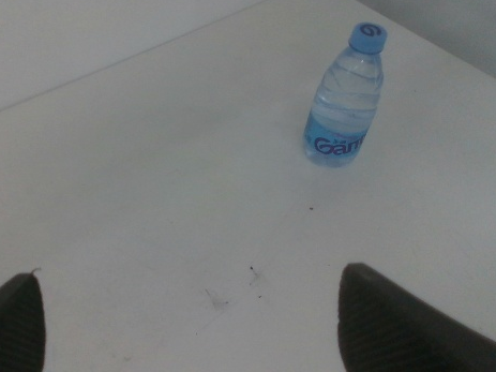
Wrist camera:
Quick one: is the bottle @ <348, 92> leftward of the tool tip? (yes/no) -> no
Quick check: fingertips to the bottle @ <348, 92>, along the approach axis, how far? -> 37.1 cm
